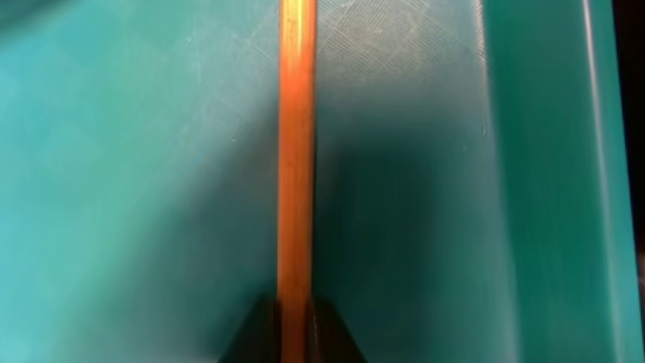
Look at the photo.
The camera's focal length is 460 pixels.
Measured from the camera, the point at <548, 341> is 9.2 centimetres away.
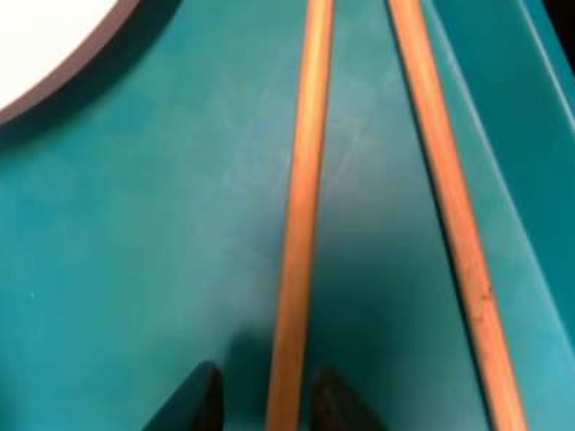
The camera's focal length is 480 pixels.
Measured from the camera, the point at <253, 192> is 12.2 centimetres away.
